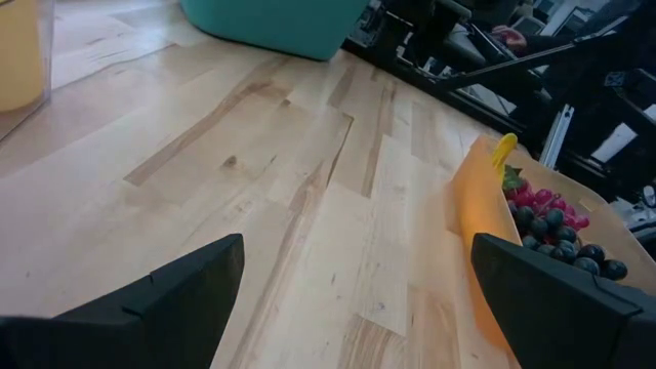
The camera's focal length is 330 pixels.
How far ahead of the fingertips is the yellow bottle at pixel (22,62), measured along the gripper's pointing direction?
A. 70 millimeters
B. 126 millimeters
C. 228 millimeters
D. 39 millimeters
B. 126 millimeters
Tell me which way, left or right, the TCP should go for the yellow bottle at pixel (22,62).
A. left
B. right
A. left
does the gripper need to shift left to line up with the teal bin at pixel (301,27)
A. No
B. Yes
B. Yes
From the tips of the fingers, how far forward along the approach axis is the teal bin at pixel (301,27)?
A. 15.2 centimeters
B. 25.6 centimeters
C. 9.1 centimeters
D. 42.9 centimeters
D. 42.9 centimeters
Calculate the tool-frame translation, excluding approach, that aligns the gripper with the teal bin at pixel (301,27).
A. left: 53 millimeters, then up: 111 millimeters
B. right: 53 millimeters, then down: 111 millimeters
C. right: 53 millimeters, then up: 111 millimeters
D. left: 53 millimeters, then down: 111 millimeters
A. left: 53 millimeters, then up: 111 millimeters
